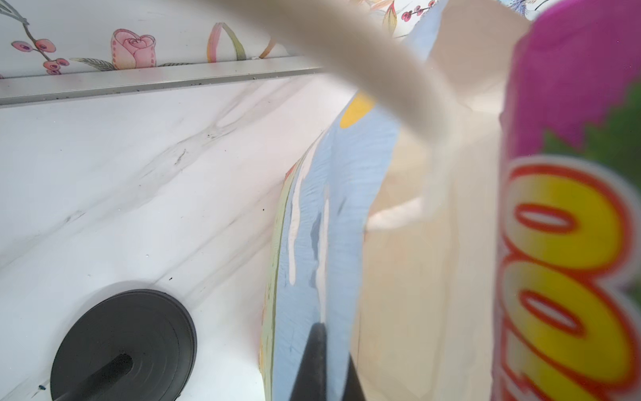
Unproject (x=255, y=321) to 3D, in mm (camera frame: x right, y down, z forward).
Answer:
(-72, 123, 303)

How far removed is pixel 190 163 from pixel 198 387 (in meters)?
0.22

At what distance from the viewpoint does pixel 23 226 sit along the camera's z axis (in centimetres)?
26.6

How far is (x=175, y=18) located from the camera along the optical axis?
0.29 m

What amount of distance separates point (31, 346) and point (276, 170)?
10.72 inches

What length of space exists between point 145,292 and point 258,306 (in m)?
0.11

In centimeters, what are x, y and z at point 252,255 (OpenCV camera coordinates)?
(-7.8, 5.9, 31.4)

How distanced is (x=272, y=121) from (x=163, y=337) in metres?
0.25

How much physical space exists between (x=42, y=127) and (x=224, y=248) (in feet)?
0.73

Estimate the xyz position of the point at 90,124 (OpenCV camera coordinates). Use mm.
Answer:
(-253, -79, 297)

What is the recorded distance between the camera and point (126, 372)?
24.9 cm

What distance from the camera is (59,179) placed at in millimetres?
280

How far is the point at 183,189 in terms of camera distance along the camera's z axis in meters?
0.31

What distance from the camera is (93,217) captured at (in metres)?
0.28

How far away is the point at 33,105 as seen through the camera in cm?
28.7

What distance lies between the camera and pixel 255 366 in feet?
0.97

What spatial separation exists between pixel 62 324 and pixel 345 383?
1.048ft

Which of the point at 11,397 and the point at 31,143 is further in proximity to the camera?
the point at 31,143

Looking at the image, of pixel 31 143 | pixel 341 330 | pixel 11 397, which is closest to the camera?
pixel 341 330

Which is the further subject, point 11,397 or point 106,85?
point 106,85

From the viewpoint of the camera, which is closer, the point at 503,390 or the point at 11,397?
the point at 503,390

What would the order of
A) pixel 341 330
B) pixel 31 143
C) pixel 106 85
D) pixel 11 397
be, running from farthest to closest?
pixel 106 85 → pixel 31 143 → pixel 11 397 → pixel 341 330

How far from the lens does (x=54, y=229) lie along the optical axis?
10.70 inches
